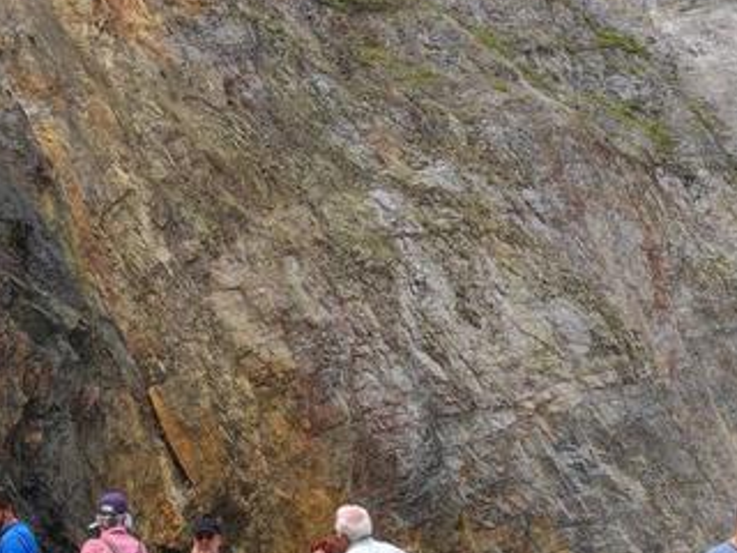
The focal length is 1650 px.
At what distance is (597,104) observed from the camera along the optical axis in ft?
88.3

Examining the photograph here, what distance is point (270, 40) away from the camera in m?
23.4

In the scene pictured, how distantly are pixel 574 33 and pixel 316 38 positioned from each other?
5.93m

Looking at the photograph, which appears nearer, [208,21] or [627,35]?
[208,21]

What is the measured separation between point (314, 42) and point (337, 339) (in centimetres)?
580

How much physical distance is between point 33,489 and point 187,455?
339cm

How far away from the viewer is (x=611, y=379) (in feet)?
72.3

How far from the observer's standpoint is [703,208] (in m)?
26.0

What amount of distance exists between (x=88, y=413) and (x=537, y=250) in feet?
26.8

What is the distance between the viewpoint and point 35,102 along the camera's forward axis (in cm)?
2028

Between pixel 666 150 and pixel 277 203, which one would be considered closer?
pixel 277 203

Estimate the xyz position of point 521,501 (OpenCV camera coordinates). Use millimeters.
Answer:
(1860, 2708, 20183)

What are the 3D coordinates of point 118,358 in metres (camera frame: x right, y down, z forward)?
(-2.69, 0.87, 18.11)

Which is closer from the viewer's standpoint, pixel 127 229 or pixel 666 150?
pixel 127 229

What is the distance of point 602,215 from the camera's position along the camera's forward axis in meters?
24.4

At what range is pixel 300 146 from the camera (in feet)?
72.9

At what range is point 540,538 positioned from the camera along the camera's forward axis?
20.0m

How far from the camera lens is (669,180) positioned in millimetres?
25979

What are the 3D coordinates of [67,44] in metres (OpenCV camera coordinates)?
(-3.83, -2.95, 21.11)

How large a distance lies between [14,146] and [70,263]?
1.80m

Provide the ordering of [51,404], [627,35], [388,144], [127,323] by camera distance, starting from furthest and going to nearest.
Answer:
[627,35]
[388,144]
[127,323]
[51,404]

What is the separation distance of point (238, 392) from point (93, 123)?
390 cm

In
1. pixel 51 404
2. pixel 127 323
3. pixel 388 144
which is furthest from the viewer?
pixel 388 144
